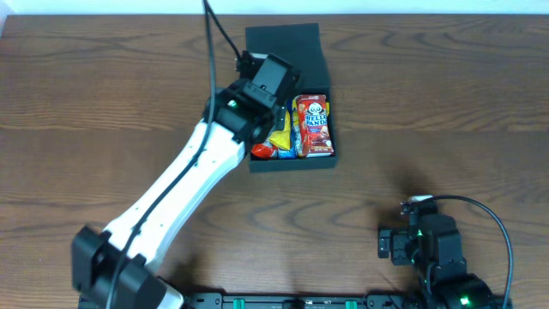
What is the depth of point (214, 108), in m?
0.50
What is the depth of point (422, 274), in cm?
65.5
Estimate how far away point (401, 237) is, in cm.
72.7
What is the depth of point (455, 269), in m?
0.61
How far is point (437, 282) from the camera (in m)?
0.61
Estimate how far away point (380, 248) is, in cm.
75.6
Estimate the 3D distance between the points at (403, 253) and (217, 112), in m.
0.47
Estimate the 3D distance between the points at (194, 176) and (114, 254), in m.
0.14
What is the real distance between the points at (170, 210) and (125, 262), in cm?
9.9
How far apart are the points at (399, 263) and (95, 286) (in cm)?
53.4
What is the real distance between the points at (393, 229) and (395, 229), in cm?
0.3
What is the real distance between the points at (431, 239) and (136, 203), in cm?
44.4
